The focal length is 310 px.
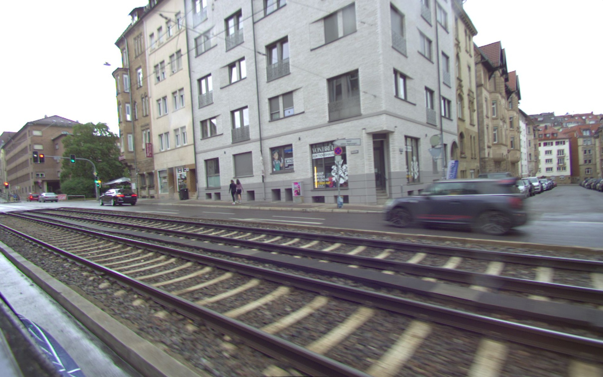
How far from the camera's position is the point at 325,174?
19.3 metres

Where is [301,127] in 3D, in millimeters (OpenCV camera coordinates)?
(299, -3703, 20022)

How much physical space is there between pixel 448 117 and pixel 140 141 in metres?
32.2

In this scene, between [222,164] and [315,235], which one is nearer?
[315,235]

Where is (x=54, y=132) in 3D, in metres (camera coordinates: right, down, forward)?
(-61.47, -13.52, 79.45)

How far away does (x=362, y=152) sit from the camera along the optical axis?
17.3 m

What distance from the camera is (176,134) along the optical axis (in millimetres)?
30836

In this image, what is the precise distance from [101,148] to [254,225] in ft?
218

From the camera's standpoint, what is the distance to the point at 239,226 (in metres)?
11.2

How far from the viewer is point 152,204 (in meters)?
28.8

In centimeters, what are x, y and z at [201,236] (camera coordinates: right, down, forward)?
(-272, 135, 894)

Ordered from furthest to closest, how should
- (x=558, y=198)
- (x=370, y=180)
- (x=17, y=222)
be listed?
(x=17, y=222) > (x=370, y=180) > (x=558, y=198)

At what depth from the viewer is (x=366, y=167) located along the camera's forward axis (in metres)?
17.1

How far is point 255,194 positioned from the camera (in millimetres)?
23188

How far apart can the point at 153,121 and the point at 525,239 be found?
34614mm

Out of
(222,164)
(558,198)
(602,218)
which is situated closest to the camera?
(558,198)

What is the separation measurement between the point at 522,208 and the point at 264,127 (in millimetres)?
17469

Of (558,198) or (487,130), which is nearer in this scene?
(558,198)

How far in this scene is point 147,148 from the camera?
110 feet

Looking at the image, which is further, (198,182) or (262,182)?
(198,182)

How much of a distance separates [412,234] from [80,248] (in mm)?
8964

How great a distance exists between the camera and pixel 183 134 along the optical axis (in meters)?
30.3

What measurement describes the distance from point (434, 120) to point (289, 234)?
18316 mm
